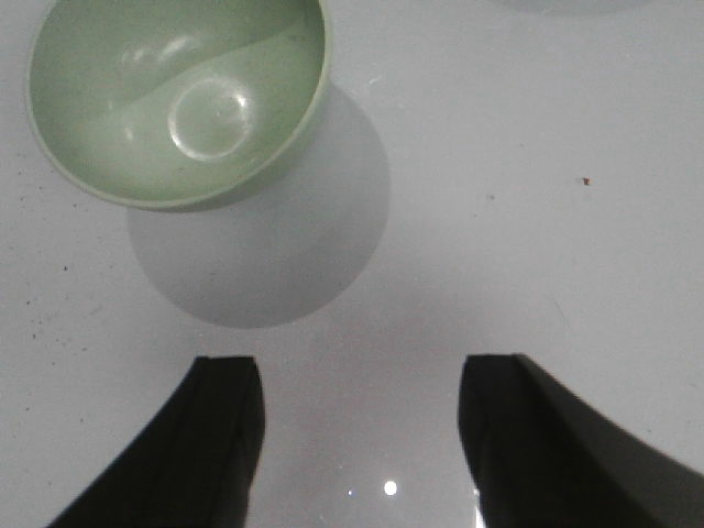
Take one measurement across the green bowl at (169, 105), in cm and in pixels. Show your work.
Real size: about 13.1 cm
Opposite edges: (29, 105), (319, 105)
Size in pixels = 319 - 29 = 290 px
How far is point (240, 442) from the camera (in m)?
0.09
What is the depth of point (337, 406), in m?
0.25
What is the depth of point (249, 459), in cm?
9.8
